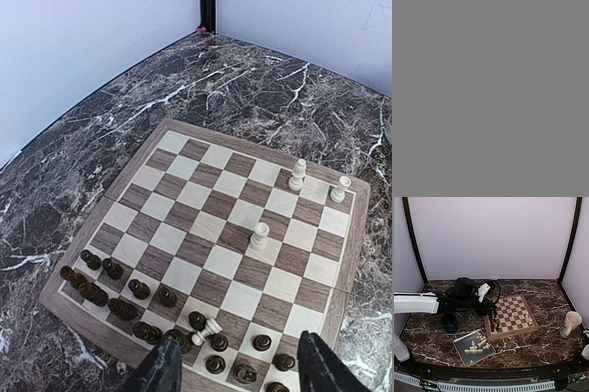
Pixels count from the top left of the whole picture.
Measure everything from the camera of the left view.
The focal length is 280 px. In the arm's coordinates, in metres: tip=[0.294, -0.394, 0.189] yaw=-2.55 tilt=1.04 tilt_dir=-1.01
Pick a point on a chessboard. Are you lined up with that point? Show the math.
Chessboard: at (224, 176)
Going straight down, the gripper lands at: (230, 364)
Offset right in the picture ≈ -0.005 m
Offset up in the picture ≈ 0.200 m
Picture right, in the arm's axes = (cos(yaw), sin(yaw)) = (cos(-2.55), sin(-2.55)) = (-0.830, -0.558)
Picture up, in the arm's axes = (-sin(yaw), cos(yaw)) = (0.558, -0.830)
Move = offset right × picture right + offset up × picture up = -0.005 × (-0.830, -0.558) + 0.200 × (0.558, -0.830) = (0.116, -0.163) m
New position = tip + move = (0.294, -0.394) + (0.116, -0.163) = (0.410, -0.557) m
Distance to move = √(0.116² + (-0.163)²) = 0.200 m
Lined up (within 0.02 m)? 0.200 ≥ 0.02, so no
